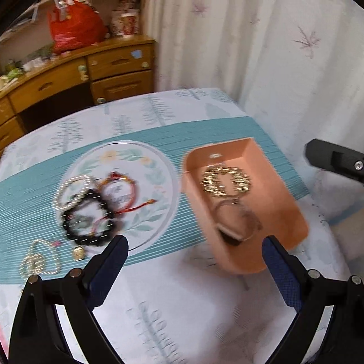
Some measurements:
Q1. Is the white curtain at (292, 70) more distant from the camera than 90 mm? Answer yes or no.
A1. Yes.

Q2. Looking at this photo, is the spot at pixel (97, 313) farther from the camera than the orange tray at (278, 216)? Answer yes or no.
A2. No.

Q3. distance camera the spot at pixel (147, 184)
A3. The spot at pixel (147, 184) sits 252 mm from the camera.

Q4. What is the distance between the camera and the pink watch at (236, 224)?
A4. From the lens, the pink watch at (236, 224) is about 222 mm away.

Q5. Where along the depth axis is the gold hair comb at (225, 182), counting from the camera?
A5. The gold hair comb at (225, 182) appears at a camera distance of 261 mm.

Q6. From this vantage point, how far off is the spot at pixel (247, 81)?
A6. The spot at pixel (247, 81) lies at roughly 387 mm from the camera.

Q7. The white curtain at (292, 70) is how far from the orange tray at (278, 216)?
A7. The Euclidean distance from the orange tray at (278, 216) to the white curtain at (292, 70) measures 262 mm.

